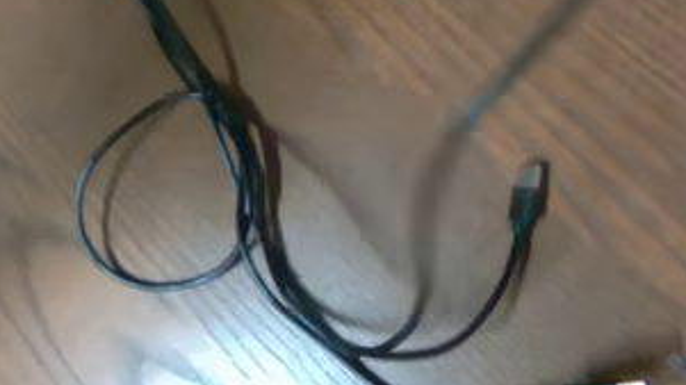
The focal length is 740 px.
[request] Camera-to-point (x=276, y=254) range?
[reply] Approximately 0.419 m.
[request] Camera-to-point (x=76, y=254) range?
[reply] Approximately 0.456 m.
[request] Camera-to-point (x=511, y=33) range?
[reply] Approximately 0.397 m.
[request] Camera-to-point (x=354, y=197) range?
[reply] Approximately 0.410 m.
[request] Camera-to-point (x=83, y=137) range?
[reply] Approximately 0.464 m.
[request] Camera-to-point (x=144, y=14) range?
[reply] Approximately 0.460 m.
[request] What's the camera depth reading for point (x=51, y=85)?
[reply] Estimated at 0.475 m.
